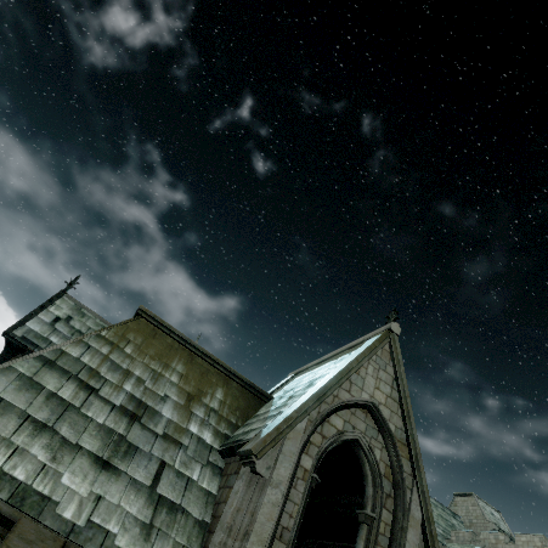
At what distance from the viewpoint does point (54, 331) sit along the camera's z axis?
1218cm

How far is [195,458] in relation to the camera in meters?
9.39

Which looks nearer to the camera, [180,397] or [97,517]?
[97,517]

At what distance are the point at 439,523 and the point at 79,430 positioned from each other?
45.9 m

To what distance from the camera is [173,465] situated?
28.9ft

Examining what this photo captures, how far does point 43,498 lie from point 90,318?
7.96 m

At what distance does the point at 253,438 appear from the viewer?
8.71 m

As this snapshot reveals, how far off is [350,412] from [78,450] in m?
6.58

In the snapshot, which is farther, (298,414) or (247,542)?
(298,414)

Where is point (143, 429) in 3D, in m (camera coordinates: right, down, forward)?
(-3.20, 3.92, 9.03)

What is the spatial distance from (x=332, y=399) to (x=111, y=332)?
20.9ft

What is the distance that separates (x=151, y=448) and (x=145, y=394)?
1521mm

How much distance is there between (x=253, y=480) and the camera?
26.1 feet

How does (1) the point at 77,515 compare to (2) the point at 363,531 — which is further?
(2) the point at 363,531

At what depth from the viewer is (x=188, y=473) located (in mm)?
8964

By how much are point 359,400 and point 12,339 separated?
1026 centimetres

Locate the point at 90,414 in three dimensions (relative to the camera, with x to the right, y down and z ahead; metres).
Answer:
(-4.24, 3.34, 8.38)

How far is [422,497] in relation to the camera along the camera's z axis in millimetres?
9611

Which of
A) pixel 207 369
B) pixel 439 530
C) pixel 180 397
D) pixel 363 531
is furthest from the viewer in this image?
pixel 439 530

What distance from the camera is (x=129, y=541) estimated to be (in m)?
7.00

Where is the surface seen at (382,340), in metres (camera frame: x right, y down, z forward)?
(3.10, 2.10, 11.61)

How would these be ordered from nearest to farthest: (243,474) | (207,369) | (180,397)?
1. (243,474)
2. (180,397)
3. (207,369)

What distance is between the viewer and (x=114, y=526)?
7.02 m
